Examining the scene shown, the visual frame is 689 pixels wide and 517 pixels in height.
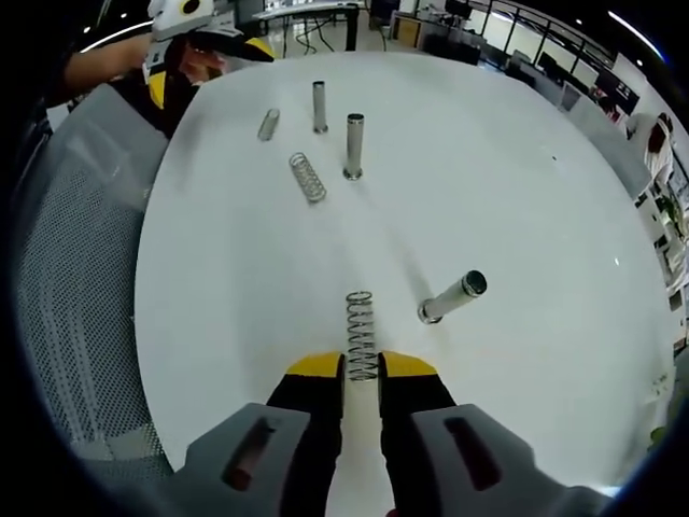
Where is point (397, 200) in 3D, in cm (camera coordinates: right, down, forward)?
(3.5, -4.3, 17.5)

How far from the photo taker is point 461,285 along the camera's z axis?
0.091 metres

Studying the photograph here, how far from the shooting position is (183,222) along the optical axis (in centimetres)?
15.9

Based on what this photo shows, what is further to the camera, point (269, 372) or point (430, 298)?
point (430, 298)

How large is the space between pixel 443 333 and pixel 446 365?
0.021 meters

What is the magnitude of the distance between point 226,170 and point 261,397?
0.650 ft

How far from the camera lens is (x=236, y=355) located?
0.382ft

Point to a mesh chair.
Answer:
(76, 269)

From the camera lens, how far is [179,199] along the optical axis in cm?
17.1

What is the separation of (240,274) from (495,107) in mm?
504

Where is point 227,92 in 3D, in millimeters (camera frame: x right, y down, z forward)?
(-236, -305, 296)

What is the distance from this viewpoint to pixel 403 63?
1.281ft

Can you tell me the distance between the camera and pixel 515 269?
0.498ft

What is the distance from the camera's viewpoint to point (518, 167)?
219 mm

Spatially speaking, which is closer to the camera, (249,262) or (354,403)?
(354,403)

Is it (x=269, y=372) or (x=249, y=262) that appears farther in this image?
(x=249, y=262)

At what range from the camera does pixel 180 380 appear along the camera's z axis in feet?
0.336

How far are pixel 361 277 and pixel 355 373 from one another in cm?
6.0
